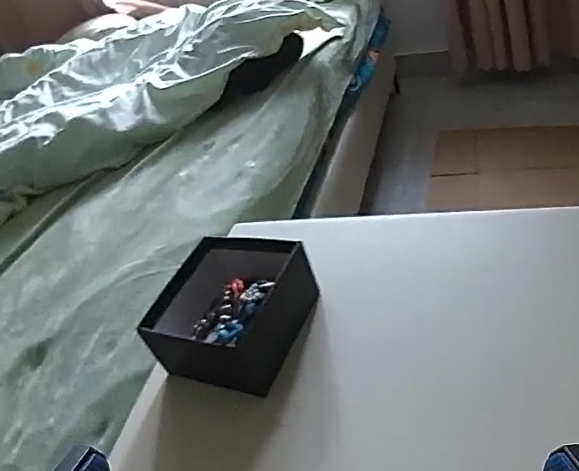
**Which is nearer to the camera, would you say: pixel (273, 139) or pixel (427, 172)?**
pixel (273, 139)

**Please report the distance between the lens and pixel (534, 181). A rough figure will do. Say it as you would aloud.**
one hundred sixteen centimetres

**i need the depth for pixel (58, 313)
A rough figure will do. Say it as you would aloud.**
fifty-six centimetres

